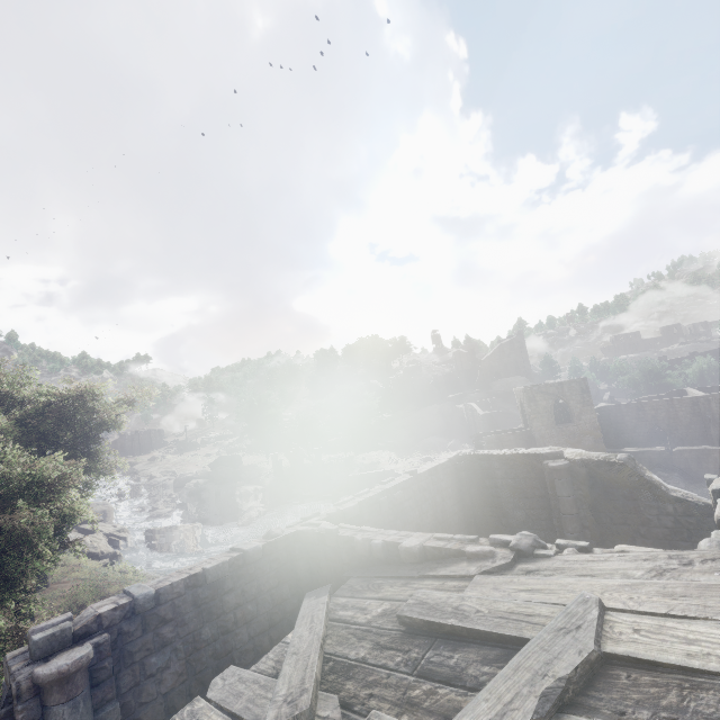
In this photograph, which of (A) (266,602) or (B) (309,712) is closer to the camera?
(B) (309,712)

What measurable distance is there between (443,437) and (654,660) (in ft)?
221

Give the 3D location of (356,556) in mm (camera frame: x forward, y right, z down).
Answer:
(8898, -97, 4852)

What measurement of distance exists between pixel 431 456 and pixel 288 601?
45.9 metres

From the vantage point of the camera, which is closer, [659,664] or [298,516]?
[659,664]

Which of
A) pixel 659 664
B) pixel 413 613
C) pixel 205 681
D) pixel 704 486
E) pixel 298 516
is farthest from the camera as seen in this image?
pixel 298 516

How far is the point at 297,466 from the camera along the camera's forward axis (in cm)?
5309

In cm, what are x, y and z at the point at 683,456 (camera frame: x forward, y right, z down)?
(3397, 3052, 908)

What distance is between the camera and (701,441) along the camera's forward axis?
39.9 m

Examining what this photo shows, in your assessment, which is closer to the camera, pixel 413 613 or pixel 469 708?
pixel 469 708

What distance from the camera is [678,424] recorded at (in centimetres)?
4100

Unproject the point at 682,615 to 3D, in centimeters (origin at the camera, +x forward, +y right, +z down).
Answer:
(387, 347, 275)

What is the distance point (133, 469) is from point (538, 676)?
86737mm

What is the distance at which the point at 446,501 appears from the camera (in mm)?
15898

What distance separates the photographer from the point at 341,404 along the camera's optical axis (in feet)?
217

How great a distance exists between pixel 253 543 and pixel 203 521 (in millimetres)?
46324

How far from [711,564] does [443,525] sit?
12034 millimetres

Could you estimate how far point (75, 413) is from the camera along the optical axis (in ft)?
64.9

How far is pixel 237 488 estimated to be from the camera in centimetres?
5219

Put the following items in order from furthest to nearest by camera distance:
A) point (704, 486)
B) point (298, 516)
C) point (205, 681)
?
point (298, 516) → point (704, 486) → point (205, 681)

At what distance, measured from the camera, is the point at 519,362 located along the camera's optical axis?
79188mm

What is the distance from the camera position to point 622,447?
4406 centimetres

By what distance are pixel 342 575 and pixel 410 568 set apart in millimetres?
2151
